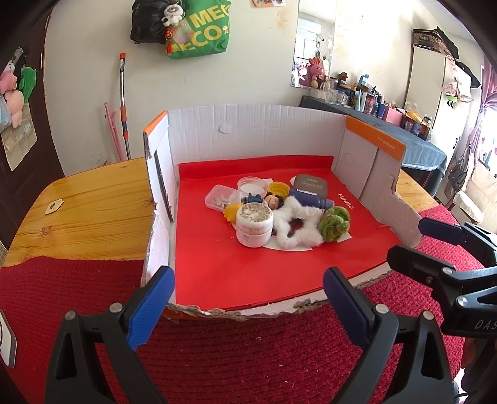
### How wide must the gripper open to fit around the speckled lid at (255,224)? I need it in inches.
1.3 in

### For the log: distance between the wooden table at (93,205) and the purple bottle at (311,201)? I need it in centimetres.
31.9 cm

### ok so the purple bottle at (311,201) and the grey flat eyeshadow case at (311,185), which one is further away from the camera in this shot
the grey flat eyeshadow case

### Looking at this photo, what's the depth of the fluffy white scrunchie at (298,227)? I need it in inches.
7.7 in

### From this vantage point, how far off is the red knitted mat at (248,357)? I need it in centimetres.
11.2 cm

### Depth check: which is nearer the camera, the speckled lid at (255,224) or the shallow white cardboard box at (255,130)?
the speckled lid

